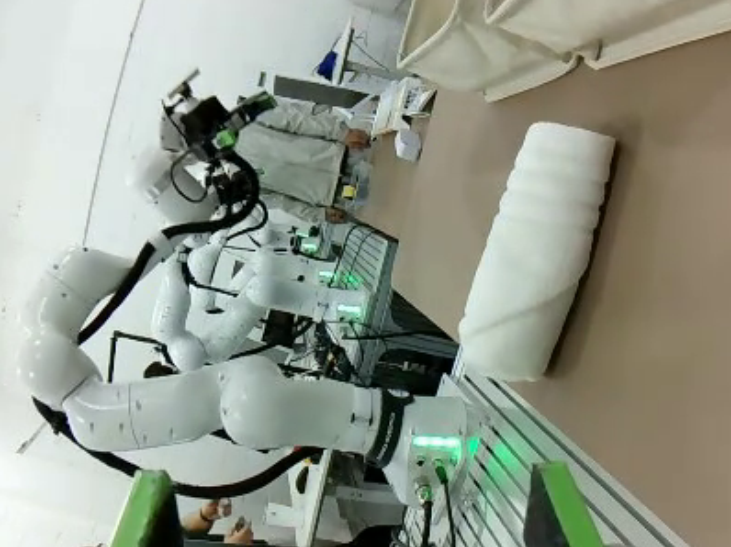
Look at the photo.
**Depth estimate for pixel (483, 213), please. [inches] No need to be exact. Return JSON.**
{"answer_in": 32}

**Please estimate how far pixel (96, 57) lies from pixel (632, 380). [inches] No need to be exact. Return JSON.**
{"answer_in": 212}

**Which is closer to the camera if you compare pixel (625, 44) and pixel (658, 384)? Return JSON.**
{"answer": "pixel (658, 384)"}

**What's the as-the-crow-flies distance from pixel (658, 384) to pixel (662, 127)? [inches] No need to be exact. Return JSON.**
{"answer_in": 8}

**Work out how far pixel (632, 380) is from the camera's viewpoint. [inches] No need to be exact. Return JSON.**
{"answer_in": 17}

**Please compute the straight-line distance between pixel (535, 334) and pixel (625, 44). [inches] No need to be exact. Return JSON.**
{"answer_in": 10}

